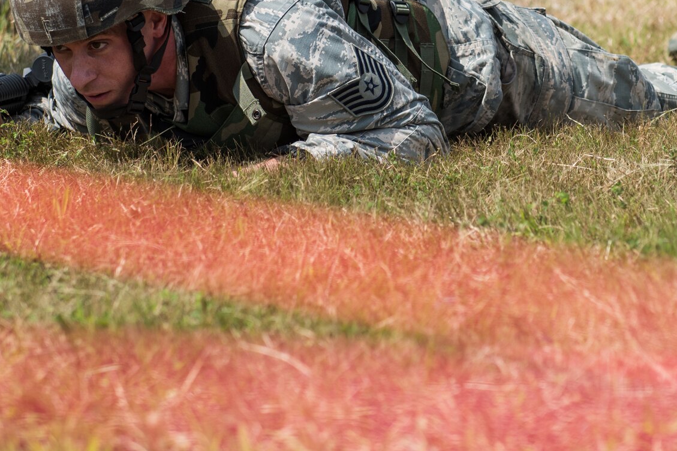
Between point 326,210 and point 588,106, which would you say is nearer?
point 326,210

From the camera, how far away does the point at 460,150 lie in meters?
7.21

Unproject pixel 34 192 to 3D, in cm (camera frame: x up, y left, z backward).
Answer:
(9, 82, -637)

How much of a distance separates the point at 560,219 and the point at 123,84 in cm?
135

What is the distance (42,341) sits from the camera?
434cm

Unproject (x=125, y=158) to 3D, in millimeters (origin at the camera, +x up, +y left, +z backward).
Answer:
(198, 630, -6998)

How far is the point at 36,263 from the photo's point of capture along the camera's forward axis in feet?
17.4

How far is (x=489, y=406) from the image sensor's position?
3.81m

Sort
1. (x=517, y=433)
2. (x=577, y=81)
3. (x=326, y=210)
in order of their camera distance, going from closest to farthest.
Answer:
(x=517, y=433), (x=326, y=210), (x=577, y=81)

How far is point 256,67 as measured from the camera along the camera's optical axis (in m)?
6.43

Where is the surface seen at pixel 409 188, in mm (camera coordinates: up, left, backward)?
(97, -189, -6292)

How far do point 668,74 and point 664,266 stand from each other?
3963 millimetres

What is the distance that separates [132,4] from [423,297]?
167 cm

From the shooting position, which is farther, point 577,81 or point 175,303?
point 577,81

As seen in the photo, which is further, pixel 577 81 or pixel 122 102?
pixel 577 81

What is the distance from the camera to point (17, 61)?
10682mm

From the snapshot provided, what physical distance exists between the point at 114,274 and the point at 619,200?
1.54 m

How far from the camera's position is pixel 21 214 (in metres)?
6.01

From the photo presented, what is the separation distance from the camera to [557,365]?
414 centimetres

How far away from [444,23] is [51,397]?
12.3 feet

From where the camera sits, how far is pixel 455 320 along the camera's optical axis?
15.0ft

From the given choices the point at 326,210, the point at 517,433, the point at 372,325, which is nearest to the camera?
the point at 517,433

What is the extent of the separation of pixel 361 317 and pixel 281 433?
3.20 feet
